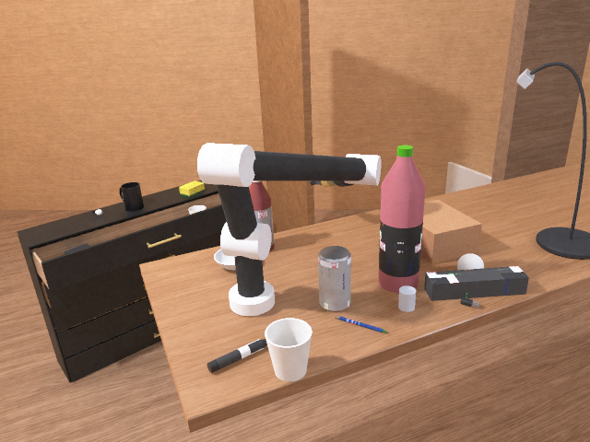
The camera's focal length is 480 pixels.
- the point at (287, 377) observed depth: 31.4 inches.
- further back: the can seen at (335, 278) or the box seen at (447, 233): The box.
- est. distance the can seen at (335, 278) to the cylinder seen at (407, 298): 6.0 inches.
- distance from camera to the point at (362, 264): 45.3 inches.
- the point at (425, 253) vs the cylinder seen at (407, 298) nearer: The cylinder seen at (407, 298).
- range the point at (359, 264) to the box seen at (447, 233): 8.6 inches.
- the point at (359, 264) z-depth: 45.3 inches.
